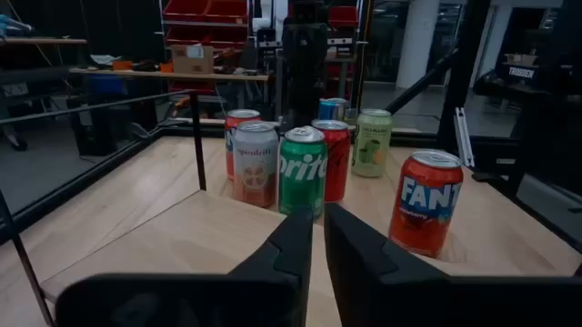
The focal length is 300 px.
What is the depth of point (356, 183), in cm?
54.9
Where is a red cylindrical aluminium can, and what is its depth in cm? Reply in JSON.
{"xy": [431, 177], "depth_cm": 32.3}
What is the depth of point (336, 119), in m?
0.58
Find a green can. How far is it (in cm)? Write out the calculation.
Location: (304, 149)
Opposite edges: (279, 171), (325, 172)
Apparent span = sqrt((325 - 279)**2 + (172 - 171)**2) = 46 px
Physical span ~ 6.2 cm
Distance from the camera = focal length * physical span / apparent span = 300 * 6.2 / 46 = 40.4 cm
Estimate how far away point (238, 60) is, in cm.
332.3
